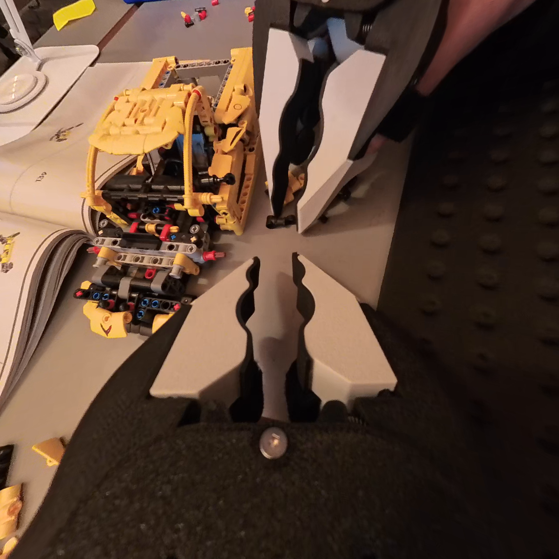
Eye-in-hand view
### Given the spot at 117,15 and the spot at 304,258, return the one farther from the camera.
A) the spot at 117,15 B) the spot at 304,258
A

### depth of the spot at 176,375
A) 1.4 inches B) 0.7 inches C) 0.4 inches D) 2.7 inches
D

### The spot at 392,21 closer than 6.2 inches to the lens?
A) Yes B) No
A

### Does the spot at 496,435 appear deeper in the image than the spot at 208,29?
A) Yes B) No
B

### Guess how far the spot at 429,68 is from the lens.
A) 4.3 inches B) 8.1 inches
A

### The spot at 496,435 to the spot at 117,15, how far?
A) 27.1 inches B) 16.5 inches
A

